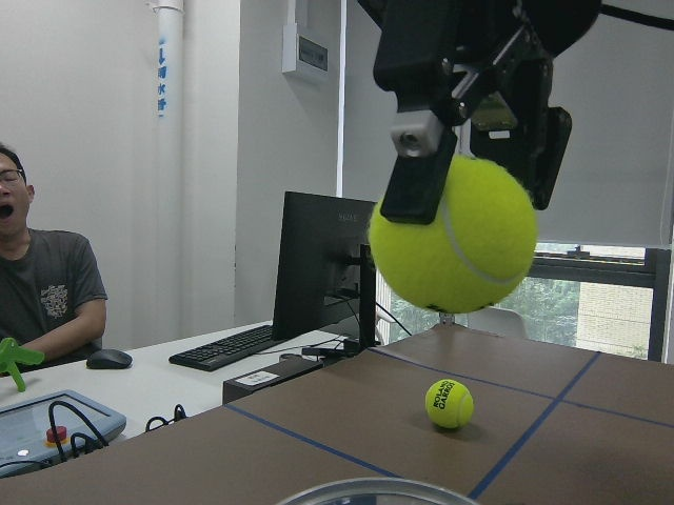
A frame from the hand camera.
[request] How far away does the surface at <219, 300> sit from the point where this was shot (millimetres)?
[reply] That's 2491 mm.
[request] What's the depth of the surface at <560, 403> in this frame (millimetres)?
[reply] I'd say 822 mm.
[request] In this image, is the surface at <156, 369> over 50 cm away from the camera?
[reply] yes
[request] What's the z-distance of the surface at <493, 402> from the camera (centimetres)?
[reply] Around 81.6 cm.
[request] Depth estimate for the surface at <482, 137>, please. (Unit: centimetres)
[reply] Its depth is about 24.2 cm.
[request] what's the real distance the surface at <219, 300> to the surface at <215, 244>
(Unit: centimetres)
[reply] They're about 28.5 cm apart.
